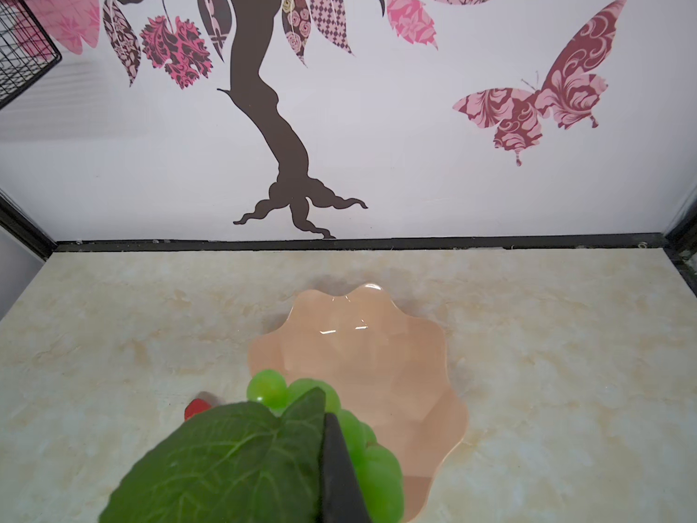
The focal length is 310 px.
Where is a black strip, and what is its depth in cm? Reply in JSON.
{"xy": [635, 239], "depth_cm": 51.5}
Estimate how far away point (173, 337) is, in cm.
51.4
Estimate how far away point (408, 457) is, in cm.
34.4
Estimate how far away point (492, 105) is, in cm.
41.6
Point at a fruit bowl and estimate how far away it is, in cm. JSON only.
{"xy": [350, 342], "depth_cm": 44.6}
